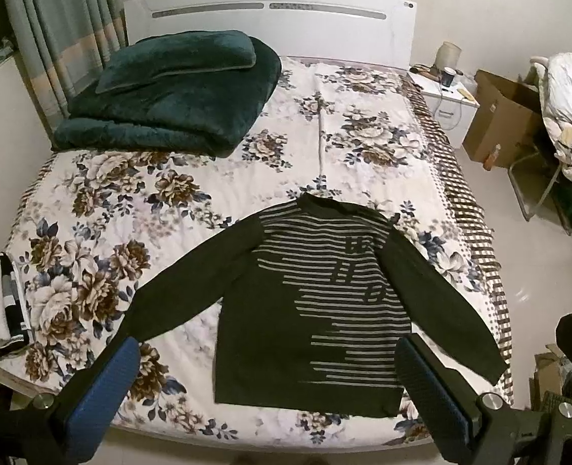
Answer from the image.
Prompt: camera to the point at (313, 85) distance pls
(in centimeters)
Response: 135.2 cm

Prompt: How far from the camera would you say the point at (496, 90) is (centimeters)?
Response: 145.2 cm

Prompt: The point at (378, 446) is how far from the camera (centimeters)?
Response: 57.7 cm

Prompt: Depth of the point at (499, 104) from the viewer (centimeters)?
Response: 144.6 cm

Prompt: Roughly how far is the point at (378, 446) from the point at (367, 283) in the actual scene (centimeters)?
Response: 40.5 cm

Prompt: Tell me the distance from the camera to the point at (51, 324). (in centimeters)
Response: 63.8 cm

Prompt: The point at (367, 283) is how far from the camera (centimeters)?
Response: 75.3 cm

